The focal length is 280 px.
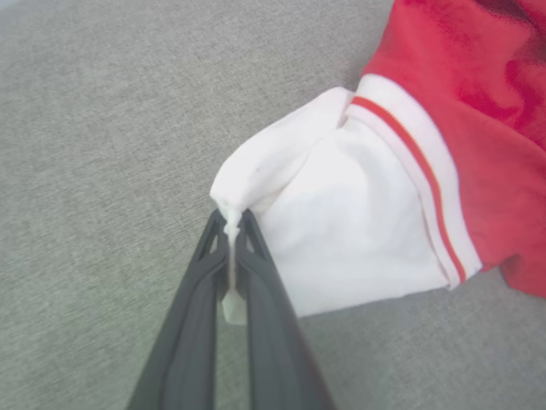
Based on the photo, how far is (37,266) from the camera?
122 mm

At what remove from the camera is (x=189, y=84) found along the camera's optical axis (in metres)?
0.160

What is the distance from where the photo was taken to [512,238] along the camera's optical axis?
127mm

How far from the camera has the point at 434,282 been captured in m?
0.125

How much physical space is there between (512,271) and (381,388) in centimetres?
8.2

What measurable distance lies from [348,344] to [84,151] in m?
0.165

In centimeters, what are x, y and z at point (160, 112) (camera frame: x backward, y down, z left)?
(-15.2, -5.4, 6.5)

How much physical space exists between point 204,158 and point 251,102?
0.044 meters

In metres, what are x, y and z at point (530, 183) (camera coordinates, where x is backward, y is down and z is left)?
(-0.121, -0.009, -0.106)

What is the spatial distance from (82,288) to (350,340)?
124 millimetres

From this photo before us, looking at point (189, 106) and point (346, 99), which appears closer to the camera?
point (346, 99)

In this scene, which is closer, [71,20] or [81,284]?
[81,284]

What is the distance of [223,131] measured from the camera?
151 mm

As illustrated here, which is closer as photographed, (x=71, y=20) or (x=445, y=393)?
(x=445, y=393)

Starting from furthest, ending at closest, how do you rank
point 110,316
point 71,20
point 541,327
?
1. point 71,20
2. point 541,327
3. point 110,316

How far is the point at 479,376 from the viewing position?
0.131 metres

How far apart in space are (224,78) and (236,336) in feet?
0.461

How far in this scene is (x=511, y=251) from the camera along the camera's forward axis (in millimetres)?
129

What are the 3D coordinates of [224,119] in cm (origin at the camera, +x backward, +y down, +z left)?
(-15.3, -4.8, 2.8)

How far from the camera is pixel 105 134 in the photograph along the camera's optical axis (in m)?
0.146

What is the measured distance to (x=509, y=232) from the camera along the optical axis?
12.6cm

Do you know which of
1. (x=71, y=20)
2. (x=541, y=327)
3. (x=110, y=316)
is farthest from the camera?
(x=71, y=20)

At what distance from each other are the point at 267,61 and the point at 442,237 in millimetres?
134
